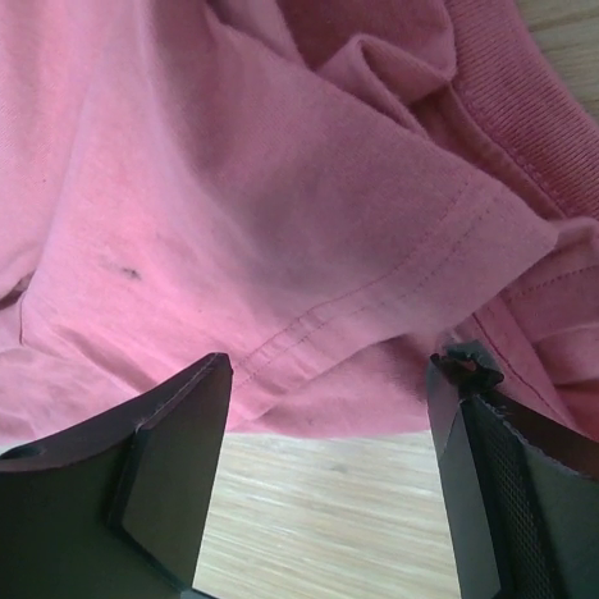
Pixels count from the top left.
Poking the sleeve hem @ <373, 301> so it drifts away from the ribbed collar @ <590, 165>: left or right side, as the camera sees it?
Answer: right
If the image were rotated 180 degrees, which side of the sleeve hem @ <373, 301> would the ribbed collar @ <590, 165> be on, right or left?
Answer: left
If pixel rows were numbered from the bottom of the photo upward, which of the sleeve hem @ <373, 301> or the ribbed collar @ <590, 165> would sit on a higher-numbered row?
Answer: the ribbed collar
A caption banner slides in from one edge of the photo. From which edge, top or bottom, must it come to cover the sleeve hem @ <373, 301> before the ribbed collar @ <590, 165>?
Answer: bottom
